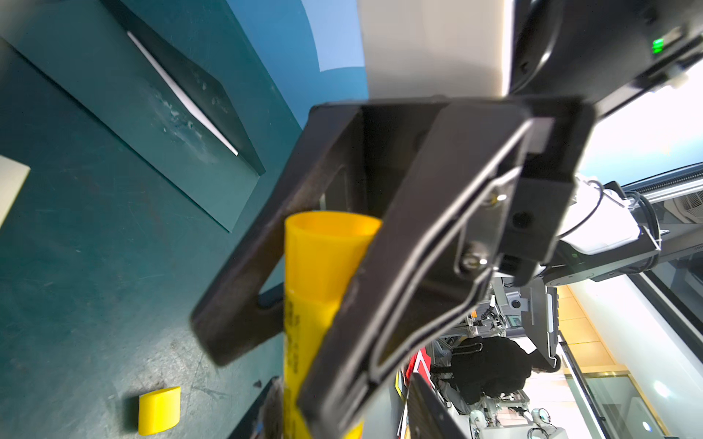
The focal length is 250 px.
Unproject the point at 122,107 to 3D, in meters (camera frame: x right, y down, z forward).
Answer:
(-0.213, -0.115, 0.232)

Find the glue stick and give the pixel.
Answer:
[323,266]

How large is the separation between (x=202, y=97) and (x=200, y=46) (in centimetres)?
10.6

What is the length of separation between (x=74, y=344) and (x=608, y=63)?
1.099 feet

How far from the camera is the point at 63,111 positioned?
19.5cm

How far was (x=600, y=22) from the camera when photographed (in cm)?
10.5

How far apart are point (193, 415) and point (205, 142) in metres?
0.275

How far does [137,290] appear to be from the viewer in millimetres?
205

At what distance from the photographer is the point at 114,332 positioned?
186 mm

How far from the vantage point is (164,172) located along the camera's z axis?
9.86 inches

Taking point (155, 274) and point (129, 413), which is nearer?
point (129, 413)

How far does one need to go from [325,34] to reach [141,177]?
0.398 m

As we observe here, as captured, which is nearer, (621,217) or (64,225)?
(64,225)

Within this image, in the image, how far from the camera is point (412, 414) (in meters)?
0.085

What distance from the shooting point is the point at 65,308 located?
16.7cm

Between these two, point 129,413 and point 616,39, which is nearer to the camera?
point 616,39

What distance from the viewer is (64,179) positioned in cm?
18.4

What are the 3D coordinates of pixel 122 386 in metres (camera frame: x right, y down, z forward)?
(-0.168, 0.104, 0.182)
